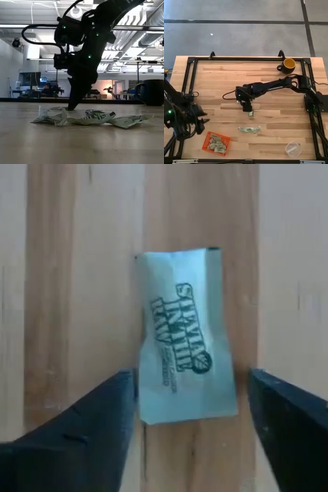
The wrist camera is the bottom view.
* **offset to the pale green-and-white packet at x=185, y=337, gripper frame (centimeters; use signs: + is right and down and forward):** (-0.4, -1.6, 0.1)
